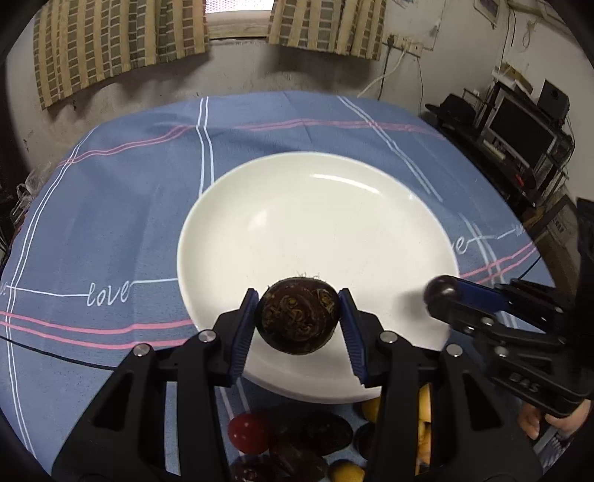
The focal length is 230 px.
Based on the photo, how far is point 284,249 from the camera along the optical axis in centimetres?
20.7

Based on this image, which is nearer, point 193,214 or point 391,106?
point 193,214

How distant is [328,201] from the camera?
0.812 ft

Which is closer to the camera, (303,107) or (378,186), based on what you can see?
(378,186)

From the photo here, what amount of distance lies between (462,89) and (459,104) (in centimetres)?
34.1

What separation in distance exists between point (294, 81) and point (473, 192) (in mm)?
866

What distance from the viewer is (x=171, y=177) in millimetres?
258

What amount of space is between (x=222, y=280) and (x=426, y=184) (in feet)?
0.971

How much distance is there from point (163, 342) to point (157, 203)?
156 mm

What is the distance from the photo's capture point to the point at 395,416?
4.1 cm

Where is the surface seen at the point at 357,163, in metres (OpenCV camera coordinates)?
(0.075, -0.088, 0.264)

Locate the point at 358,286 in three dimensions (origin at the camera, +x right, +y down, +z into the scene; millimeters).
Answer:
(55, 45, 192)

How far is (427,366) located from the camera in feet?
0.197

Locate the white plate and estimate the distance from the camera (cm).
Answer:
(319, 223), 23.1 cm

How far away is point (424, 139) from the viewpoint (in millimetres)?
388

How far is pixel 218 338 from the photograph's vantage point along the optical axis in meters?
0.075

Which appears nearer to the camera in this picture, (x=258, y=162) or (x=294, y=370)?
(x=294, y=370)

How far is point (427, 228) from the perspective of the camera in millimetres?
222

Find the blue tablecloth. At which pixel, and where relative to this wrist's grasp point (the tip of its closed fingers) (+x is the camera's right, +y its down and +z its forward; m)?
(111,223), offset (-0.215, -0.049, 0.072)
